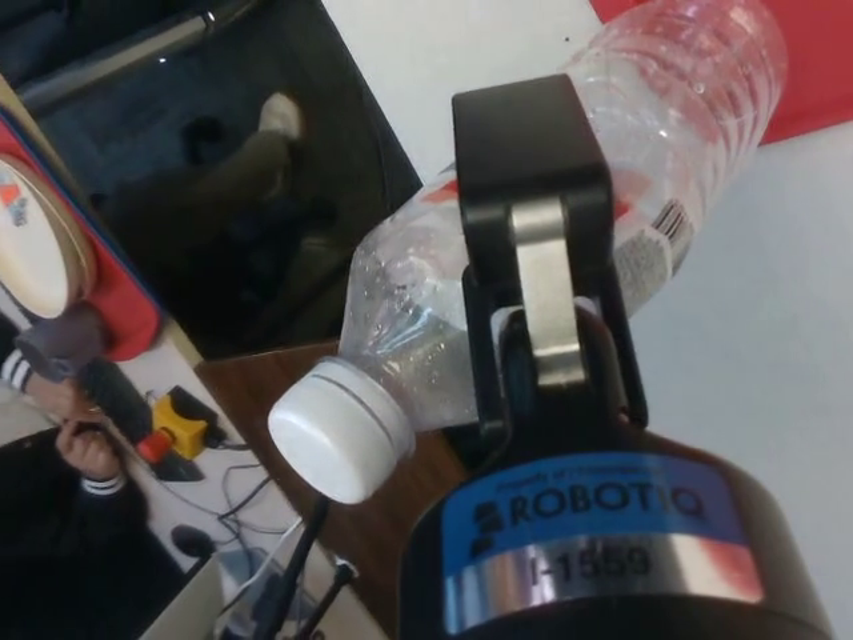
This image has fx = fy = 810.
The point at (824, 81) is zero millimetres above the table.
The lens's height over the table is four hundred thirty-one millimetres.
